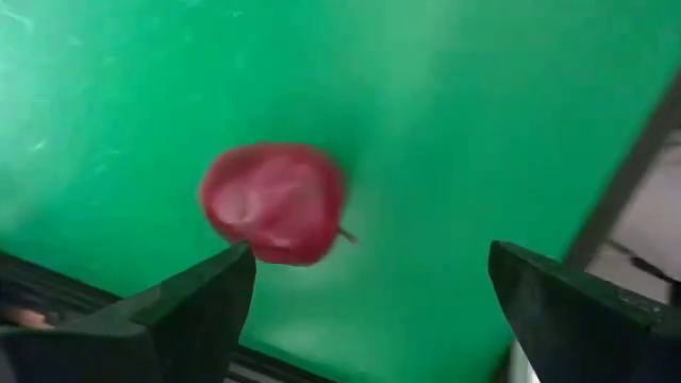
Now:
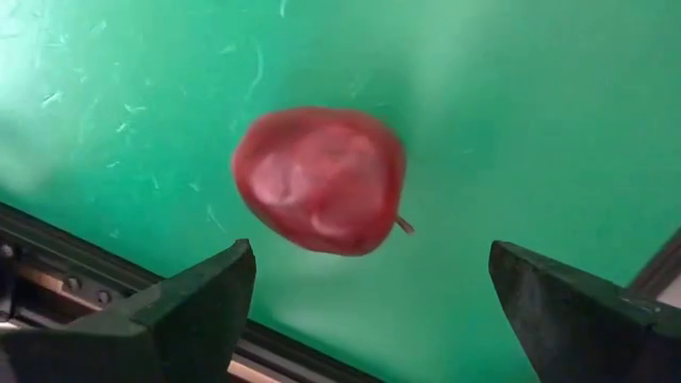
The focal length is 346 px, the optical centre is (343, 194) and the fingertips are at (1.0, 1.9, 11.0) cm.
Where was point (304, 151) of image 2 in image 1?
[258, 179]
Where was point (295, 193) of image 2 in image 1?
[251, 213]
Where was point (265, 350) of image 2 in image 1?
[249, 370]
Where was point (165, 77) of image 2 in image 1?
[139, 123]
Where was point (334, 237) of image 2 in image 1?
[285, 247]
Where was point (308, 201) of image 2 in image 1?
[262, 219]
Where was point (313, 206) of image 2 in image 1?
[266, 223]
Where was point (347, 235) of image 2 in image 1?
[295, 245]
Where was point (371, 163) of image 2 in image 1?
[312, 186]
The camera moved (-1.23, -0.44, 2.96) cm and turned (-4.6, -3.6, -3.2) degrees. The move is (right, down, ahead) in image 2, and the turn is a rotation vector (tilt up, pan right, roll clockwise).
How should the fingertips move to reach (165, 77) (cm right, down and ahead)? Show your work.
In image 1: (139, 123)
Lens distortion: small
Without the rotation = (139, 123) rotated by (4.6, 3.6, 3.2) degrees = (168, 86)
Parallax in y = 86 − 77 = 9 px, too small to triangulate
Depth by eye ≈ 17.8 cm
Right of the camera ≈ -9.3 cm
Down from the camera ≈ -6.1 cm
Offset = (right, down, depth) − fingertips = (-9.3, -6.1, 17.8) − (1.0, 1.9, 11.0) = (-10.3, -8.0, 6.8) cm
Between the fingers? no
